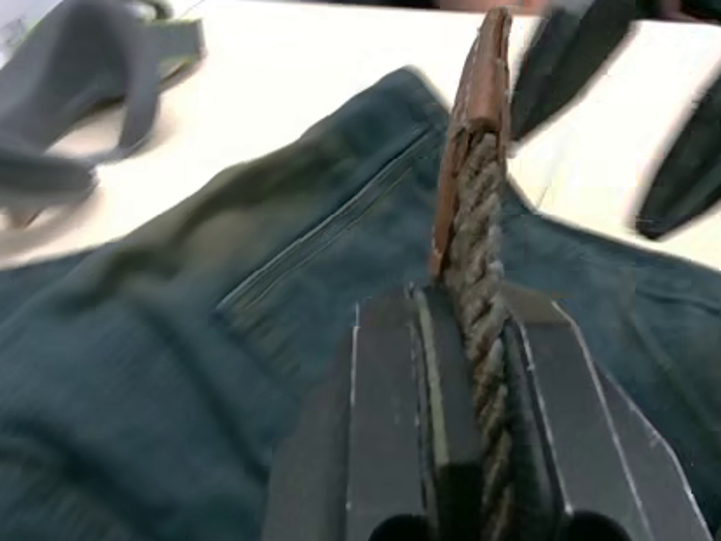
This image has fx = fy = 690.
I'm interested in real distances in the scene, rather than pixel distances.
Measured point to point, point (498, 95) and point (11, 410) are 24 centimetres apart.
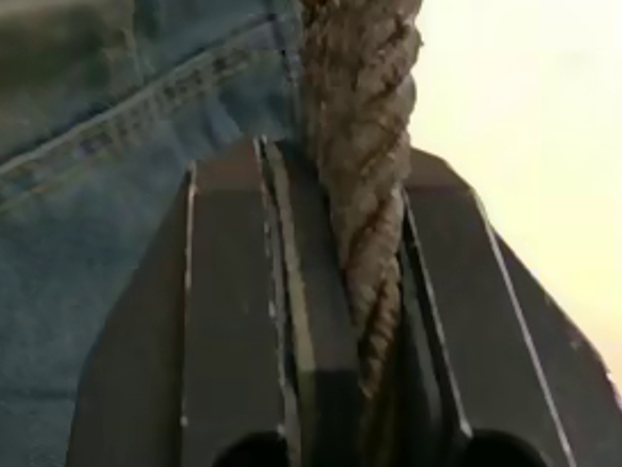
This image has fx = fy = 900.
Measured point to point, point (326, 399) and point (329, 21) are 3 centimetres apart.
